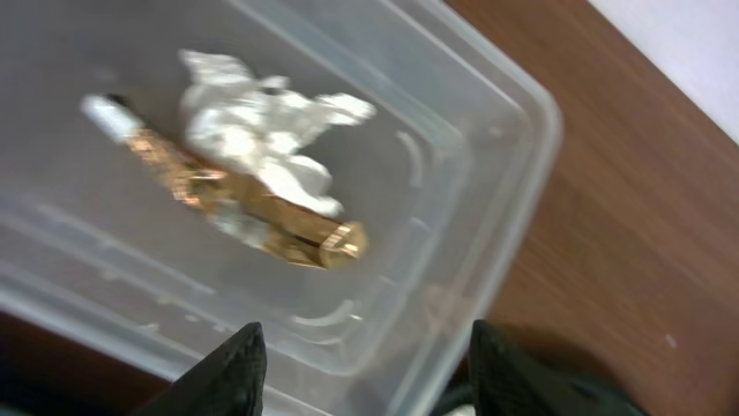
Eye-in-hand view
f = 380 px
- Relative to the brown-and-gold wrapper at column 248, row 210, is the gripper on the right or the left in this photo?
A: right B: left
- A
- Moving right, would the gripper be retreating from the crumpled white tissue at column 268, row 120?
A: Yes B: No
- A
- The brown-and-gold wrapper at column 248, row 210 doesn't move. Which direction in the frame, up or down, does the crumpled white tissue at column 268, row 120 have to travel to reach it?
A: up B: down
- B
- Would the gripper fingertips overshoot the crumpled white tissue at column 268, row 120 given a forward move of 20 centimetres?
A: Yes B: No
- A
